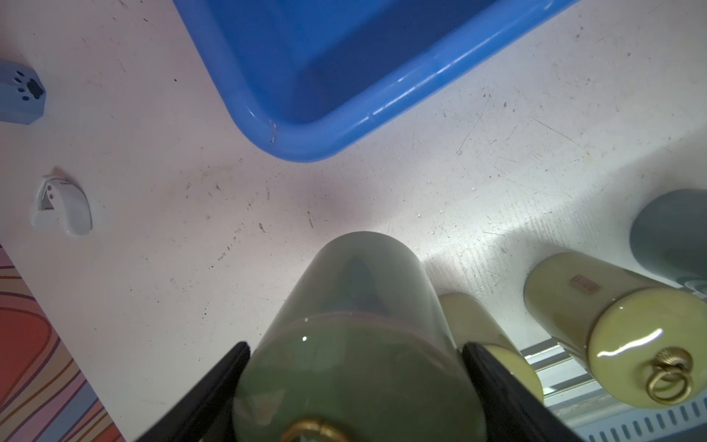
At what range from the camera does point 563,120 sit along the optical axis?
8.77 inches

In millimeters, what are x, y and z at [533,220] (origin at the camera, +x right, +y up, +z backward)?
(172, -3, -238)

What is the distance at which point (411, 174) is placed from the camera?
245 mm

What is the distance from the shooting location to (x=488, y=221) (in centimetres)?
24.3

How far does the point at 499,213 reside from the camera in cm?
24.1

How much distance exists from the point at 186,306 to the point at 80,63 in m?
0.277

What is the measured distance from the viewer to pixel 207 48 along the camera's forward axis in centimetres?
12.8

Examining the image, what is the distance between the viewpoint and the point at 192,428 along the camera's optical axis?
6.3 centimetres

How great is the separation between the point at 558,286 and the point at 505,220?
2.62 inches

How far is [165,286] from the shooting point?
0.977ft

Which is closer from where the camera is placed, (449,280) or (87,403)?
(449,280)

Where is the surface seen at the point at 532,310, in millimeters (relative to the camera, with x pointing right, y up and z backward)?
(171, -84, -238)

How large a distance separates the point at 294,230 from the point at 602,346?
10.27 inches

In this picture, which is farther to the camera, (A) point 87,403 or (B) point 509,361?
(A) point 87,403

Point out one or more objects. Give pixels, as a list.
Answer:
- green canister (355, 290)

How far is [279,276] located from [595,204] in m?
0.322

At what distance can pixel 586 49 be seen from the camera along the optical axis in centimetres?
21.3

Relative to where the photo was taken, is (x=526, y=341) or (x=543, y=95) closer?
(x=543, y=95)
